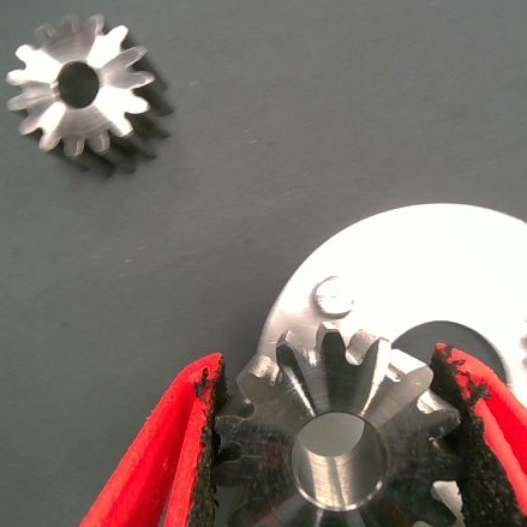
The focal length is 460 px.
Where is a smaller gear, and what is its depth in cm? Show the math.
Position in the image: (93, 93)
Opposite edges: (23, 61), (155, 119)
Apparent size = √((155 − 23)² + (119 − 61)²) = 144 px
Real size ≈ 4.9 cm
Depth = focal length × real size / apparent size = 460 × 4.9 / 144 = 15.7 cm
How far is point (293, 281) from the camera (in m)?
0.175
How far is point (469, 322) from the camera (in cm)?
17.1
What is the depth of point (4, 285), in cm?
18.6
